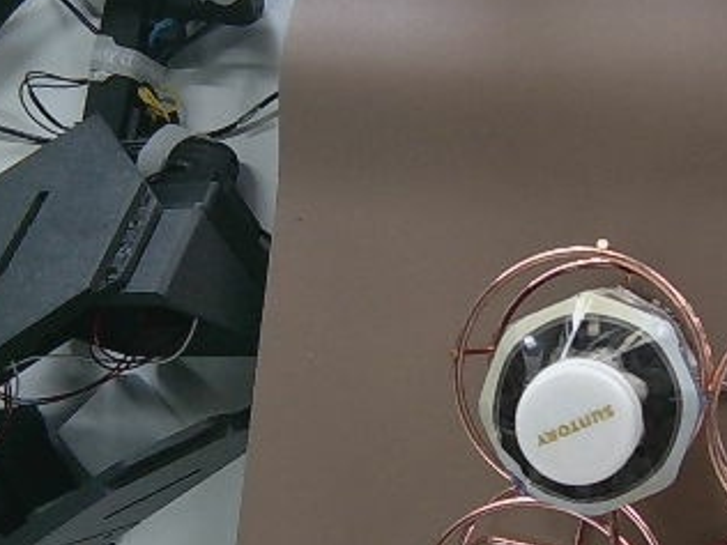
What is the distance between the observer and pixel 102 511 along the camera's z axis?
0.51m

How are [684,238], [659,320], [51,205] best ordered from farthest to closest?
[51,205] → [684,238] → [659,320]

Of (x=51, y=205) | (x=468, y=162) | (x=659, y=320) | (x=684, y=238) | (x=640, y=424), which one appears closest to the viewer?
(x=640, y=424)

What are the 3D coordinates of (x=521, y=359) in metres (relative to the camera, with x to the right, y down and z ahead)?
(0.043, 0.024, 0.288)

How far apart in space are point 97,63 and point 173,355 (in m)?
0.17

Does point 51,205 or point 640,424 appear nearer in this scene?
point 640,424

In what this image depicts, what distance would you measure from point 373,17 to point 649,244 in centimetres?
16.4

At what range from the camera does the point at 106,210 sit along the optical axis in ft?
1.68

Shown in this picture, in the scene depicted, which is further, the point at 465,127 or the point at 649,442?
the point at 465,127

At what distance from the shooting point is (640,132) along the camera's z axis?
460mm

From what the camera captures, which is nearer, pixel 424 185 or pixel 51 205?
pixel 424 185

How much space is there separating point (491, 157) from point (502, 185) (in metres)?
0.01

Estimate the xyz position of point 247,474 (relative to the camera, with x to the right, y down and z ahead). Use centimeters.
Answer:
(-5.4, 9.5, 50.4)

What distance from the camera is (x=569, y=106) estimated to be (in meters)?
0.47

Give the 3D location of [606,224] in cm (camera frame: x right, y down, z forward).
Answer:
(10.6, -2.1, 46.1)

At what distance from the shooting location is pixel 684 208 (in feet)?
1.48

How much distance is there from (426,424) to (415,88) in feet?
0.50

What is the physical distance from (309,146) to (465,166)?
7.5cm

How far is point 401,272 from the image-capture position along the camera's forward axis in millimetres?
488

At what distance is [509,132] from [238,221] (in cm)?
15.0

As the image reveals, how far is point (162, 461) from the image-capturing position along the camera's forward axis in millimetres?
486

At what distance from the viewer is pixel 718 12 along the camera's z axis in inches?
17.82

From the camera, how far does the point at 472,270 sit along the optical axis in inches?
18.83
